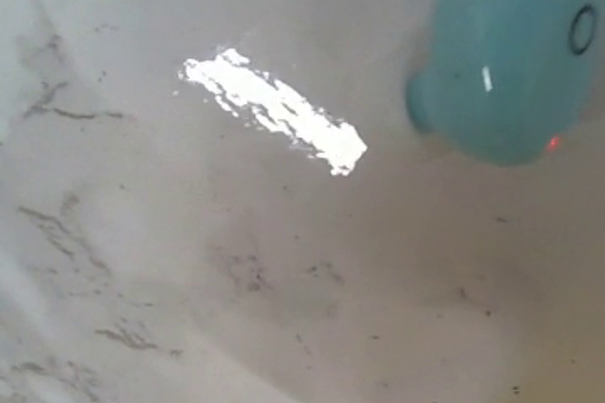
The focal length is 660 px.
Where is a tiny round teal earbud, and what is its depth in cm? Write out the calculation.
Position in the image: (503, 83)
Endpoints: (433, 17), (592, 67)
Size in pixels = √((592 - 433)² + (67 - 17)²) = 167 px
Real size ≈ 1.5 cm
Distance = focal length × real size / size in pixels = 660 × 1.5 / 167 = 5.9 cm
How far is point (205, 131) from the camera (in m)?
0.087
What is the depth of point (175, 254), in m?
0.099
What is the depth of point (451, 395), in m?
0.094
